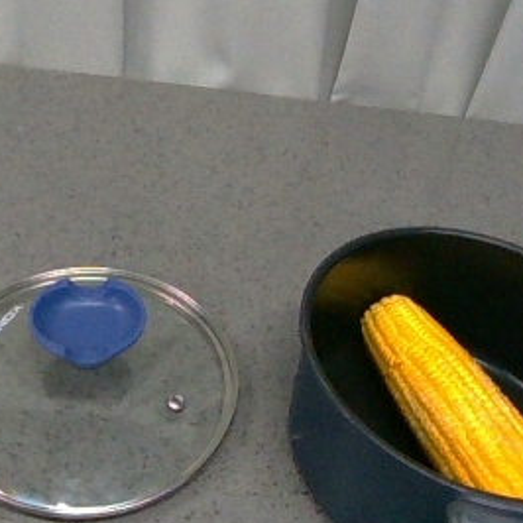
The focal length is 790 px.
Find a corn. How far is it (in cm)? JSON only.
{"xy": [478, 441], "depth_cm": 35.0}
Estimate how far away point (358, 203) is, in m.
0.605
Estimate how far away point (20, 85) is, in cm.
72.6
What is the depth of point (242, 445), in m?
0.414
